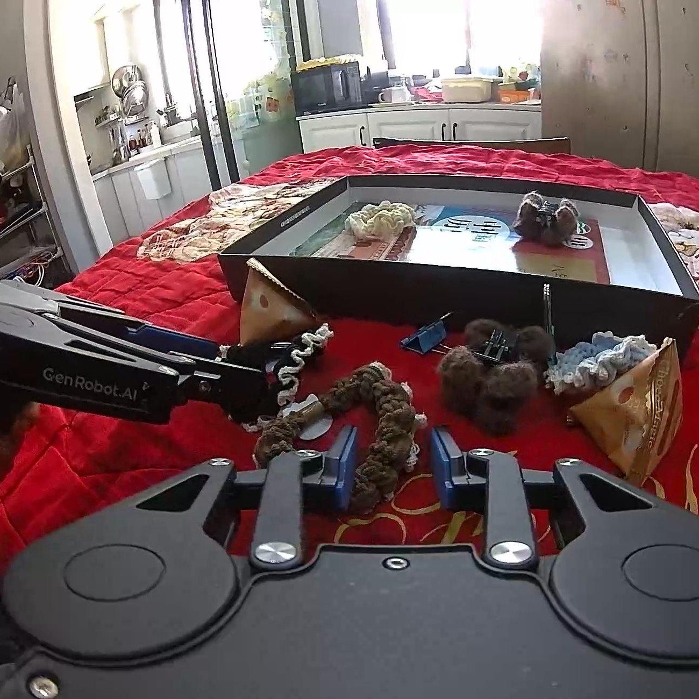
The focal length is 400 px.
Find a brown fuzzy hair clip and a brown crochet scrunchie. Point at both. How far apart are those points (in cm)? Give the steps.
Brown fuzzy hair clip: pixel (485, 394), depth ≈ 16.4 cm
Brown crochet scrunchie: pixel (371, 386), depth ≈ 17.4 cm
Gap in the image plane ≈ 4.8 cm
Depth gap = 17.4 − 16.4 = 1.0 cm
Total distance = √(gap in the image plane² + depth gap²) = √(4.8² + 1.0²) = 4.9 cm
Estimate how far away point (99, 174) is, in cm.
275.3
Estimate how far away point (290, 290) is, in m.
0.262
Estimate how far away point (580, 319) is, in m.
0.198
